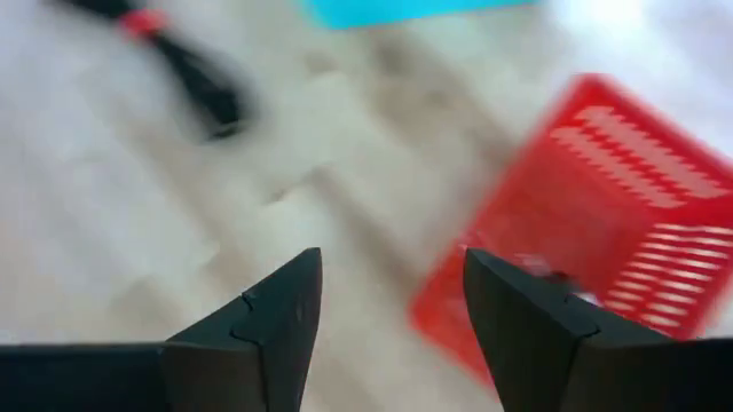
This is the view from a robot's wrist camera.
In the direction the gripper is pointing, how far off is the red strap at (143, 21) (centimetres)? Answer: Approx. 19 centimetres.
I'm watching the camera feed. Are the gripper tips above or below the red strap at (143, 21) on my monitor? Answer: The gripper tips appear below the red strap at (143, 21) in the photo.
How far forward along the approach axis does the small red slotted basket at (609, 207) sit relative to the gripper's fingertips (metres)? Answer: Roughly 0.13 metres ahead of the tips.
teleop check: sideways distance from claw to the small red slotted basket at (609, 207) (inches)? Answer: It comes to 6 inches to the right.
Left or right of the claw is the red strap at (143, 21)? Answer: Left, I think.
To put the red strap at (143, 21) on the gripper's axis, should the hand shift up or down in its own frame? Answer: Shift up.
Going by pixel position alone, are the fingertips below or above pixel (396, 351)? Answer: In the 2D image, the fingertips are above pixel (396, 351).
